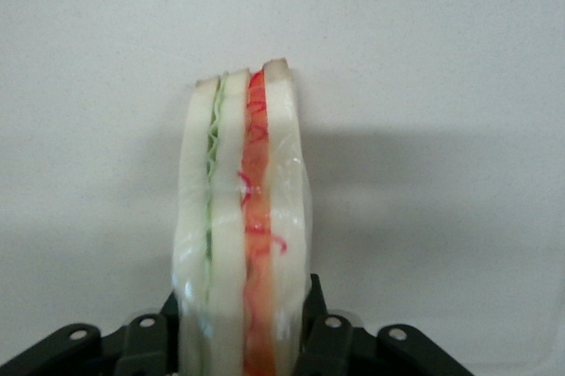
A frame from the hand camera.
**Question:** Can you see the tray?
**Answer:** no

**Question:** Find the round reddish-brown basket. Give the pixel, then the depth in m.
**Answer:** not in the image

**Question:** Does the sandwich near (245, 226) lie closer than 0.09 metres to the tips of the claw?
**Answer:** yes

